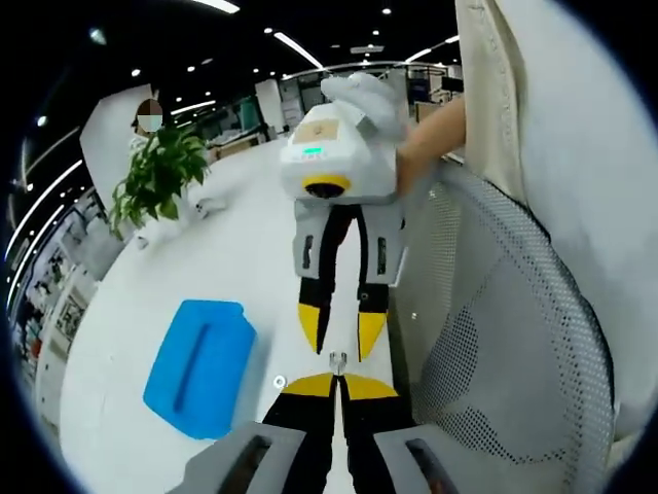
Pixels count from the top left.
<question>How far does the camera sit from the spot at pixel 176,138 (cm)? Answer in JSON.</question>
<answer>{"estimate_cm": 40.5}</answer>
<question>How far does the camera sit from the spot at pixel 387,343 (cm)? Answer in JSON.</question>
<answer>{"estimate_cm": 22.7}</answer>
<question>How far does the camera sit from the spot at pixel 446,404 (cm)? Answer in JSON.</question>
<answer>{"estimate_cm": 17.2}</answer>
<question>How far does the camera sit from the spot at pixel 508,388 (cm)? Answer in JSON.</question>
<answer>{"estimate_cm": 12.2}</answer>
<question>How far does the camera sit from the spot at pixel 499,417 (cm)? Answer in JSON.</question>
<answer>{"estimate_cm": 11.3}</answer>
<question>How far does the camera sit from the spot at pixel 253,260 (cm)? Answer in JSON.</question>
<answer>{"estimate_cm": 37.3}</answer>
